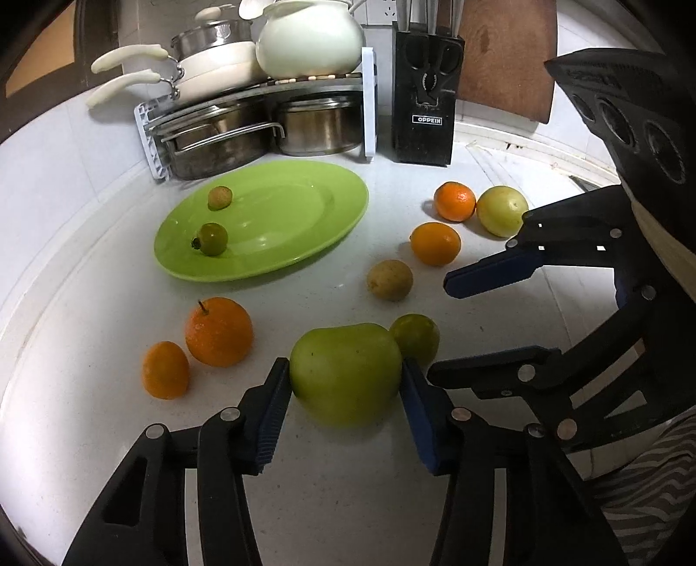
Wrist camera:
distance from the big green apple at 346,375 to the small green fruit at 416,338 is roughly 5 centimetres
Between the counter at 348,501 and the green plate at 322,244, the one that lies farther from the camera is the green plate.
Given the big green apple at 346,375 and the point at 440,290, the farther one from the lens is the point at 440,290.
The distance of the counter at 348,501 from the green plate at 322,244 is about 16 centimetres.
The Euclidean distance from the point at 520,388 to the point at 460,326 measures 8 centimetres.
